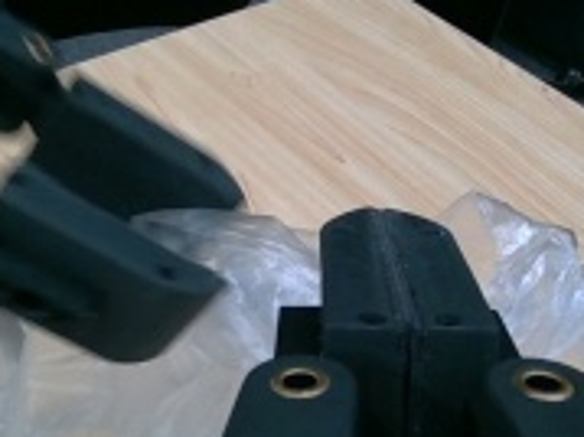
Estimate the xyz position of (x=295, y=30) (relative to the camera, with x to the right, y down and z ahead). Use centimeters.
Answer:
(0.3, -14.0, 53.1)

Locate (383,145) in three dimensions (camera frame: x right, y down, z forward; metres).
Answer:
(0.058, -0.046, 0.442)

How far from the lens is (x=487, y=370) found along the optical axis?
7.9 cm

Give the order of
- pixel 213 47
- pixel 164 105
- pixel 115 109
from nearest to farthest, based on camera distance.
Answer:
pixel 115 109 < pixel 164 105 < pixel 213 47

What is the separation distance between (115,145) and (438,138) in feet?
1.147

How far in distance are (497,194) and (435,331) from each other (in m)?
0.358

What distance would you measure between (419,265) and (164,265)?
3.5 centimetres

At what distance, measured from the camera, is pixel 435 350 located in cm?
7.9

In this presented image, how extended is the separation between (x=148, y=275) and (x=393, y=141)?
363mm

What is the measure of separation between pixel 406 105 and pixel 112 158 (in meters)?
0.367

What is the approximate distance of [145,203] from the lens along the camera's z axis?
0.138 metres

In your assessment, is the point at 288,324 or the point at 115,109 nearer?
the point at 288,324

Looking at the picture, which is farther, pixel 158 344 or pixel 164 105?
pixel 164 105

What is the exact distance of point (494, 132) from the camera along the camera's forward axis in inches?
18.06

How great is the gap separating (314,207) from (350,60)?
0.155 meters

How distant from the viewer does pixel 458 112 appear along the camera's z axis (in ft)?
1.547

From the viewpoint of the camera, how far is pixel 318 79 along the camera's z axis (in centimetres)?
48.8

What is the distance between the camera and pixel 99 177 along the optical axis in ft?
0.440

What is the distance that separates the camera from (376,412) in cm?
8.0

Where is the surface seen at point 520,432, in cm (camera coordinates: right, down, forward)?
(2.1, 2.0, 6.4)

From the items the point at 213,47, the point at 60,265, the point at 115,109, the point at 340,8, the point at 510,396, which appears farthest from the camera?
the point at 340,8

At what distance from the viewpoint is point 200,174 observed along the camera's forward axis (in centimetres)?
13.2

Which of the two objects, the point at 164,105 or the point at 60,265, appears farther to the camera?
the point at 164,105
